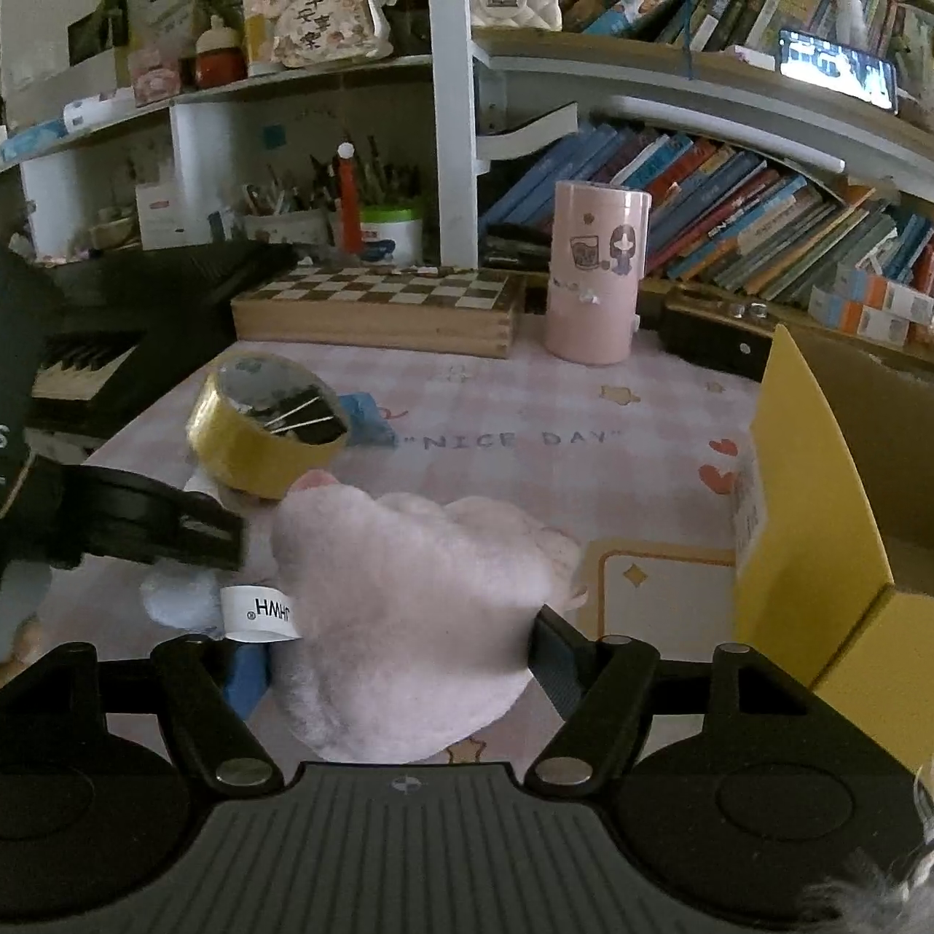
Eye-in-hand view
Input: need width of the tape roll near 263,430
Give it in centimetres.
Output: roughly 8.1 centimetres
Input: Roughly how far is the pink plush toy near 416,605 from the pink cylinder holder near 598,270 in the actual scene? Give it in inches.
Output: roughly 15.6 inches
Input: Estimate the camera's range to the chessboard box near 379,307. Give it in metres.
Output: roughly 0.479 metres
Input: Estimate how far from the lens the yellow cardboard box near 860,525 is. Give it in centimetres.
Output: roughly 11.4 centimetres
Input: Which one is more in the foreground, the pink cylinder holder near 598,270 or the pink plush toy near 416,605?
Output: the pink plush toy
